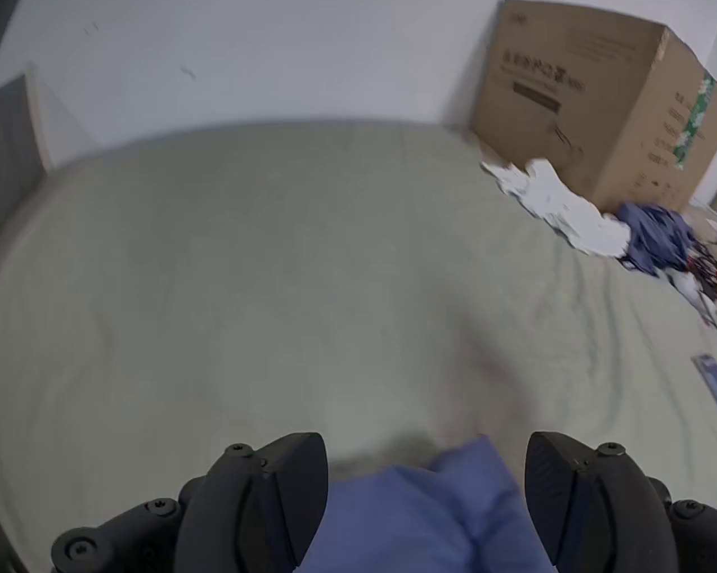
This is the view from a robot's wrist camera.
The camera depth at pixel (414,426) is 0.271 meters.
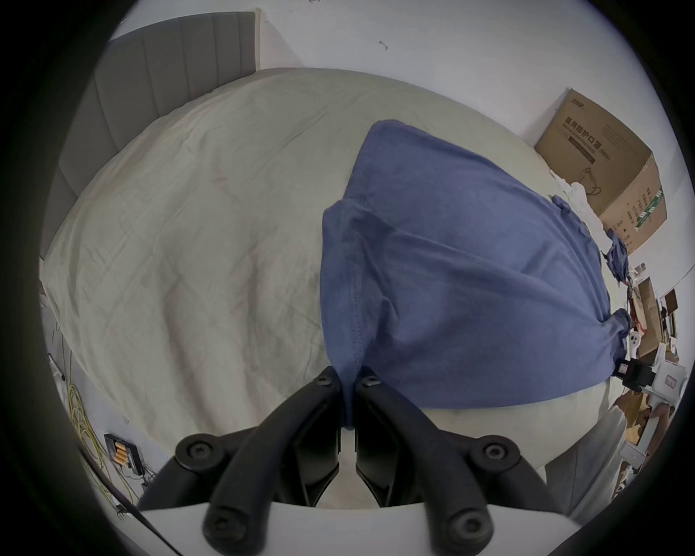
The camera depth at pixel (348,206) is 0.168 meters.
